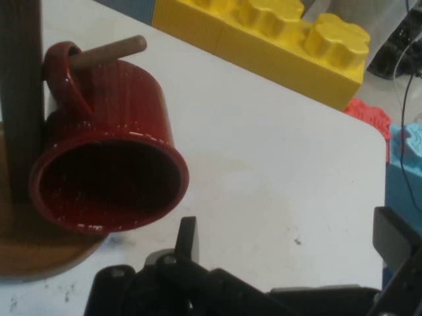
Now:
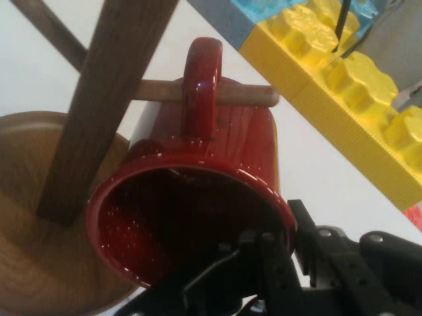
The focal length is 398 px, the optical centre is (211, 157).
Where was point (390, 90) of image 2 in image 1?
[296, 7]
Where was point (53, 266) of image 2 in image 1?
[41, 233]
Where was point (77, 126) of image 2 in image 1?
[6, 113]
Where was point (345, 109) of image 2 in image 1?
[263, 39]
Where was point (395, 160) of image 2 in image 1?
[321, 66]
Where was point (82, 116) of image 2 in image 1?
[5, 103]
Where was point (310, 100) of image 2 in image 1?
[231, 42]
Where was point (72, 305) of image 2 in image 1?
[66, 254]
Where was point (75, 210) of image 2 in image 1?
hidden
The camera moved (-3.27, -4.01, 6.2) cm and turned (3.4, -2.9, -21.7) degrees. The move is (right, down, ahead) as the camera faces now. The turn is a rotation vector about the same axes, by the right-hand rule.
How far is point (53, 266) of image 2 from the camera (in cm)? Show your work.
Match in image 1: (41, 233)
Lens distortion: small
Corrected for the turn = (41, 233) rotated by (-3.4, 2.9, 21.7) degrees = (43, 191)
Parallax in y = 191 - 266 = -75 px
Pixels from centre = 191 - 157 = 34 px
Depth = (focal length × move down - pixels from centre × move ahead) / parallax = (398 × (-4.01) - 34 × 6.2) / (-75) = (-1595.98 - 210.8) / (-75) = -1806.78 / (-75) = 24.1 cm
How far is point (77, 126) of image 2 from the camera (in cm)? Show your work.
Match in image 1: (6, 113)
Lens distortion: small
Corrected for the turn = (6, 113) rotated by (-3.4, 2.9, 21.7) degrees = (57, 70)
Parallax in y = 70 - 126 = -56 px
Pixels from centre = 70 - 157 = -87 px
Depth = (focal length × move down - pixels from centre × move ahead) / parallax = (398 × (-4.01) - (-87) × 6.2) / (-56) = (-1595.98 - (-539.4)) / (-56) = -1056.58 / (-56) = 18.9 cm
